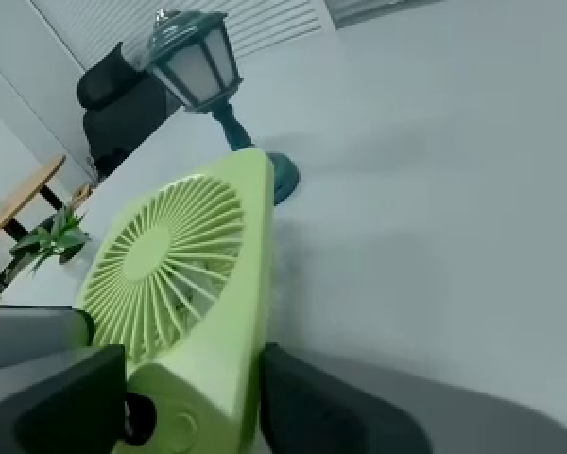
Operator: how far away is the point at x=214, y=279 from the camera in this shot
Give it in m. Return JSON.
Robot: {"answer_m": 0.105}
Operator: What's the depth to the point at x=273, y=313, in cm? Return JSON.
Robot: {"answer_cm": 19.6}
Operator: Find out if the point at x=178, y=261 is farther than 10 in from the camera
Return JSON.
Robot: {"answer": false}
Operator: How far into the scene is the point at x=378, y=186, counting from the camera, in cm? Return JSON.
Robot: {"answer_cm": 23.8}
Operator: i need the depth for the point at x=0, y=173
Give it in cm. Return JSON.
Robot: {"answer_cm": 206.1}
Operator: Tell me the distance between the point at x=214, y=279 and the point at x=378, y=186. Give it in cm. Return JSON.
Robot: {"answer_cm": 17.6}
